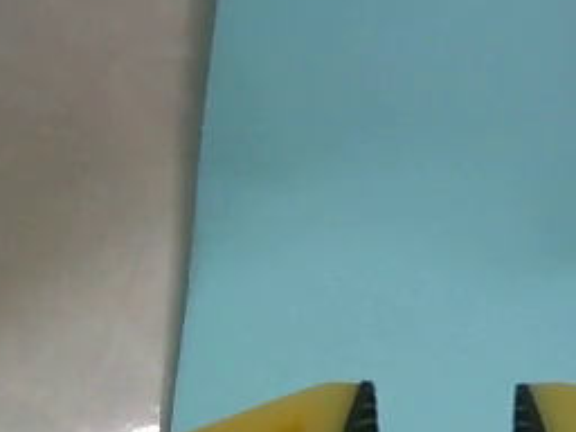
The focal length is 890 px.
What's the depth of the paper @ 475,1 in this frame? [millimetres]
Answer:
133 millimetres
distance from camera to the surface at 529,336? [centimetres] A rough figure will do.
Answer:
16 centimetres
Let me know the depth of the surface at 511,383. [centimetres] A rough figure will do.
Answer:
16 centimetres
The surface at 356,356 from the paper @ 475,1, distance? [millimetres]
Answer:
58 millimetres
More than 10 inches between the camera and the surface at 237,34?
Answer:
no
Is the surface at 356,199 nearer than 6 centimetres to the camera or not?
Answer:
no
